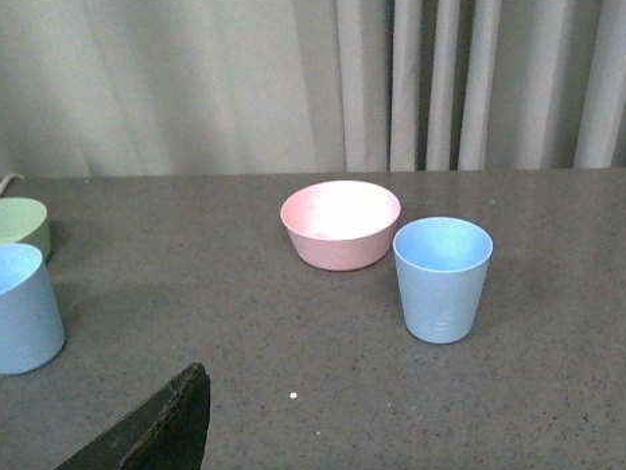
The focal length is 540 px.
<question>If I push the cup from its right side, will it move toward the centre or away from the centre of the photo?</question>
<answer>Toward the centre</answer>
<question>To put the cup dead centre, is aiming the camera a bit more to the right the correct fix?</question>
<answer>Yes</answer>
